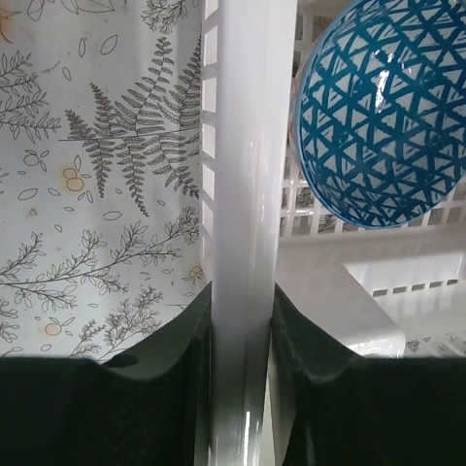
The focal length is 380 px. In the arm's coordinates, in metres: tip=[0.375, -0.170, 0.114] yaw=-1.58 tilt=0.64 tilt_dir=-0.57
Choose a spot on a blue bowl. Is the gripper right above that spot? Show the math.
Blue bowl: at (391, 111)
Spot straight below the gripper: (184, 217)
Gap right in the image ≈ 0.112 m
Gap up in the image ≈ 0.064 m
Image right, in the arm's axes = (cos(yaw), sin(yaw)) = (cos(-1.58), sin(-1.58)) = (-0.009, -1.000)
Image up, in the arm's axes = (-sin(yaw), cos(yaw)) = (1.000, -0.009)
Move = gap right × image right + gap up × image up = 0.112 × (-0.009, -1.000) + 0.064 × (1.000, -0.009) = (0.063, -0.113) m
Goal = tip + move = (0.375, -0.170) + (0.063, -0.113) = (0.438, -0.283) m
Distance to move = √(0.063² + (-0.113)²) = 0.129 m
Lined up (within 0.02 m)? 0.129 ≥ 0.02, so no
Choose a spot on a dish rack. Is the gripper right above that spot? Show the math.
Dish rack: at (357, 290)
Spot straight below the gripper: (184, 217)
Gap right in the image ≈ 0.083 m
Gap up in the image ≈ -0.034 m
Image right, in the arm's axes = (cos(yaw), sin(yaw)) = (cos(-1.58), sin(-1.58)) = (-0.009, -1.000)
Image up, in the arm's axes = (-sin(yaw), cos(yaw)) = (1.000, -0.009)
Move = gap right × image right + gap up × image up = 0.083 × (-0.009, -1.000) + (-0.034) × (1.000, -0.009) = (-0.035, -0.083) m
Goal = tip + move = (0.375, -0.170) + (-0.035, -0.083) = (0.340, -0.253) m
Distance to move = √((-0.035)² + (-0.083)²) = 0.090 m
Lined up (within 0.02 m)? 0.090 ≥ 0.02, so no
